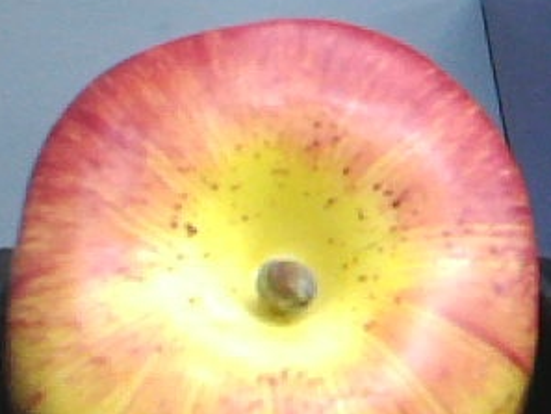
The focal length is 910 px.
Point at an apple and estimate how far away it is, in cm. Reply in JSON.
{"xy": [271, 322], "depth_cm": 11.3}
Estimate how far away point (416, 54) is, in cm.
13.4
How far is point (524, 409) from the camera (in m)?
0.081
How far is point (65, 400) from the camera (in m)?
0.081
